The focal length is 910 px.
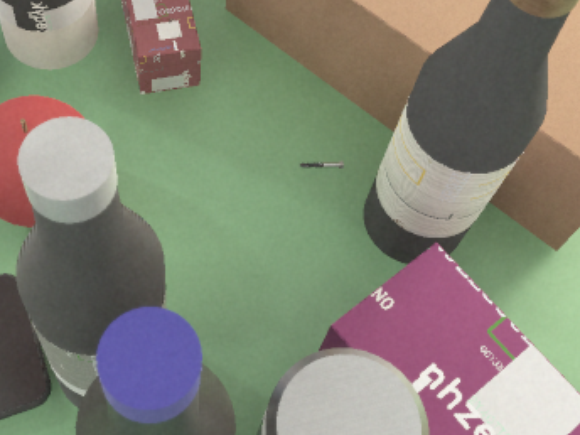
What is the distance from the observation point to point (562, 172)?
49.3cm

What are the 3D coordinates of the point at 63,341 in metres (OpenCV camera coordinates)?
(-0.091, 0.050, 0.363)

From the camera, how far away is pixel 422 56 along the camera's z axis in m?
0.499

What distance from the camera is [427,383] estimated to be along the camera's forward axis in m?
0.432

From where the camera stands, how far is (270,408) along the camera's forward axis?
0.371 m

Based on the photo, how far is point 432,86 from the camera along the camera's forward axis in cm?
41.0

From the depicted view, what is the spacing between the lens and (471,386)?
434 millimetres

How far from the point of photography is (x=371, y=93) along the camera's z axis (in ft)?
1.825

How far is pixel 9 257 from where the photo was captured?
51.0 centimetres

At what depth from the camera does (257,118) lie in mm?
565

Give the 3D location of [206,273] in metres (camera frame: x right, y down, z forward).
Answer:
(-0.047, 0.032, 0.519)
